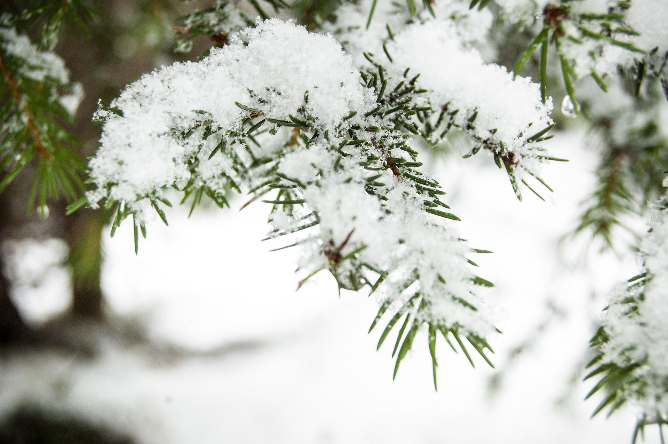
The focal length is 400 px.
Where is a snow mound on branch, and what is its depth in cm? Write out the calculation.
Location: (215, 91)
Edge pixels: (91, 161), (341, 51)
Size in pixels = √((341 − 91)² + (161 − 51)²) = 273 px
Actual size ≈ 10.5 cm
Depth = focal length × actual size ÷ size in pixels = 400 × 10.5 ÷ 273 = 15.4 cm
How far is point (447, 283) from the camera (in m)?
0.141
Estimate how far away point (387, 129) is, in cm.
15.8
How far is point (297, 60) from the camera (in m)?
0.157
